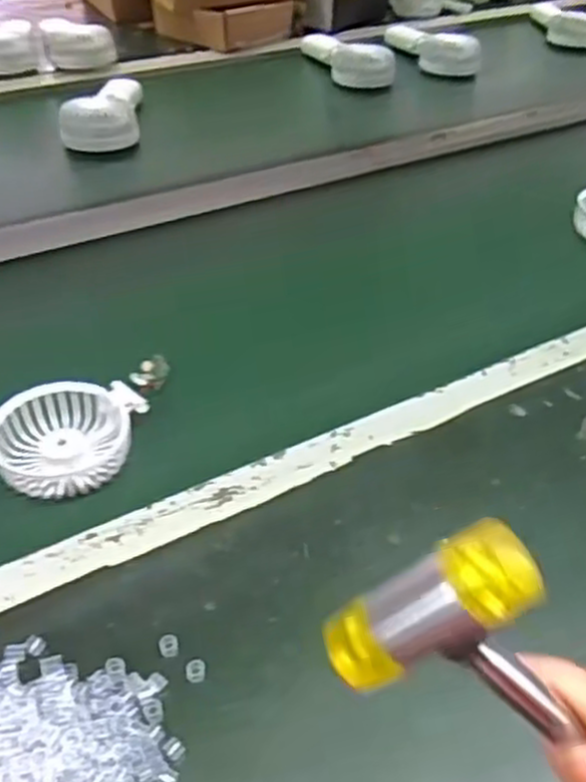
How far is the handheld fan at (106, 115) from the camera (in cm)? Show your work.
Endpoints: (58, 115), (137, 115)
Physical span ≈ 9.8 cm
Span in pixels = 137 - 58 = 79 px
Focal length ≈ 770 px
Distance from the camera = focal length * physical span / span in pixels = 770 * 9.8 / 79 = 95.5 cm
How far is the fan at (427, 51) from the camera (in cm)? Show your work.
Endpoints: (384, 41), (481, 57)
Physical span ≈ 15.2 cm
Span in pixels = sqrt((481 - 384)^2 + (57 - 41)^2) = 98 px
Distance from the camera = focal length * physical span / span in pixels = 770 * 15.2 / 98 = 119.4 cm
